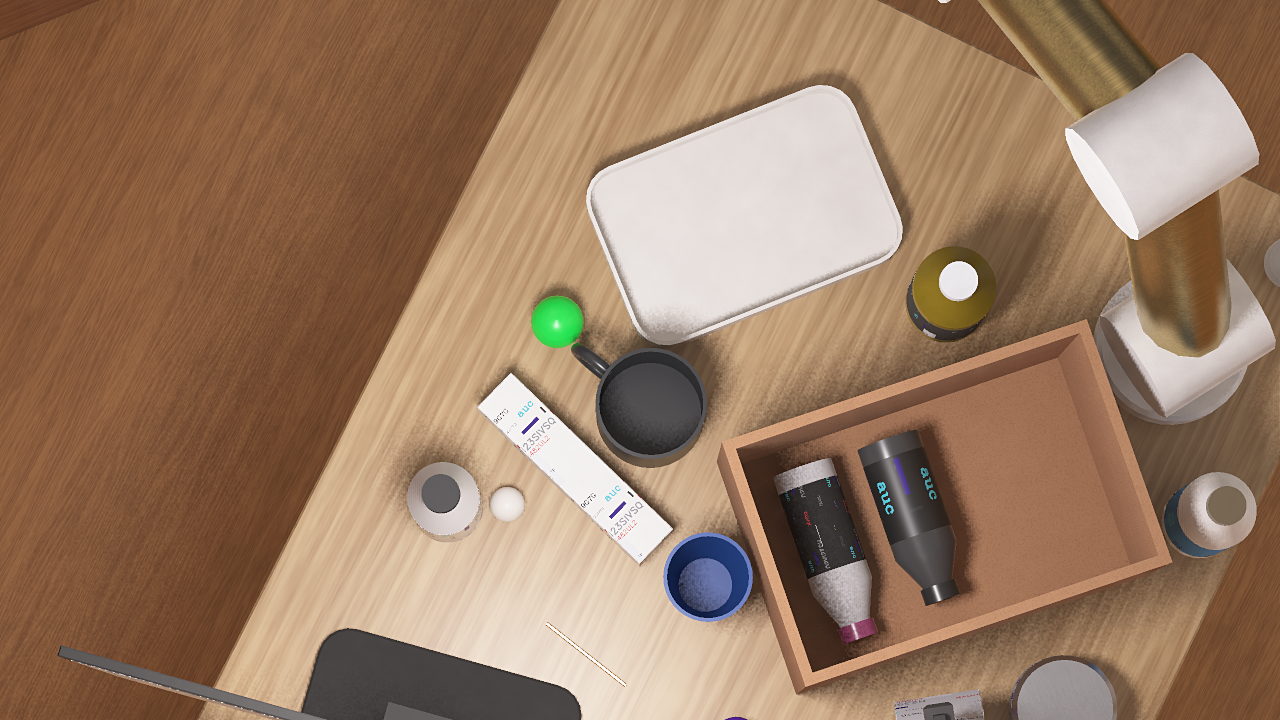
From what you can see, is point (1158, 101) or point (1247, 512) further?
point (1247, 512)

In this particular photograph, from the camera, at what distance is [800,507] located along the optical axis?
3.36 meters

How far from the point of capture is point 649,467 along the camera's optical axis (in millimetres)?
3410

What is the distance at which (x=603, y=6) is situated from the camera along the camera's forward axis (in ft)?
11.35

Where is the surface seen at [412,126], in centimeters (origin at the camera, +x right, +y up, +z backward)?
(-22.4, 23.0, -411.8)

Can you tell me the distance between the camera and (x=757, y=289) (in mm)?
3428

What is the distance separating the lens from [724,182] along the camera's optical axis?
3439 mm

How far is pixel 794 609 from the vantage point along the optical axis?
3399 mm

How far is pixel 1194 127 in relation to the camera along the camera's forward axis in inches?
116.52

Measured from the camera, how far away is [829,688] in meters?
3.39

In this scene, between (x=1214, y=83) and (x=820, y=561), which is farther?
(x=820, y=561)

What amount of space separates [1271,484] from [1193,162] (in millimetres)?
1170

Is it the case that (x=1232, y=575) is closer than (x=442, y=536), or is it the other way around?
(x=442, y=536)

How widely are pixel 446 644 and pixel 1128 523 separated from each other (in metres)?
0.56

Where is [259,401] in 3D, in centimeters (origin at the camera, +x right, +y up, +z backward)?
(-37.1, -4.0, -408.6)

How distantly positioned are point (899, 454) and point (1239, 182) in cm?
37.0

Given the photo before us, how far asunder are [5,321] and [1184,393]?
1.33m
